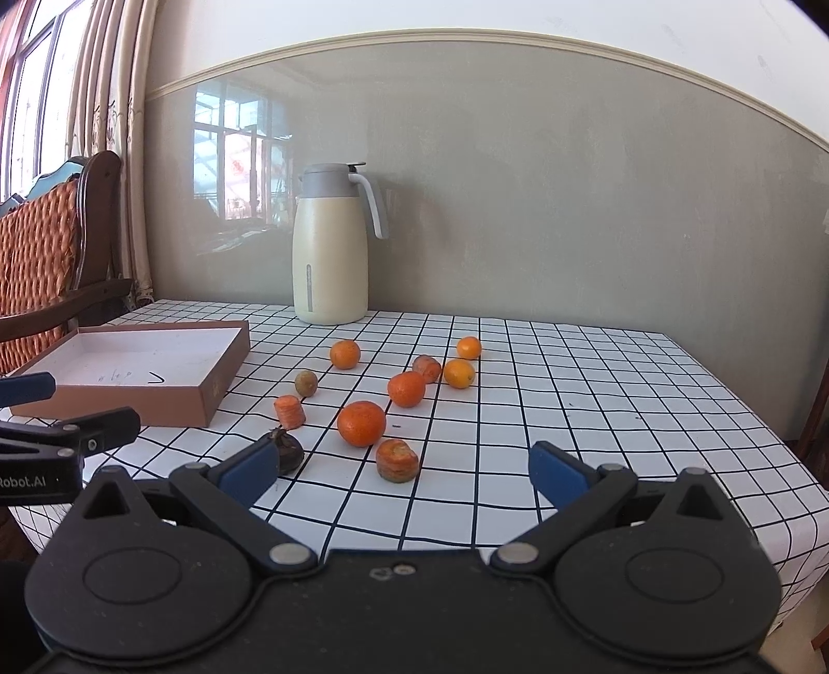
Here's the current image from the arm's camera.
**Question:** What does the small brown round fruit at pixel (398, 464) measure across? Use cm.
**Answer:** Around 3.3 centimetres.

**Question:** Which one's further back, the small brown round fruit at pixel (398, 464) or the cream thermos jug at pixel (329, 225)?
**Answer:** The cream thermos jug.

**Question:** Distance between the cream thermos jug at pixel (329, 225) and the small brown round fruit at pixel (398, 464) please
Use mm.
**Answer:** Around 437 millimetres.

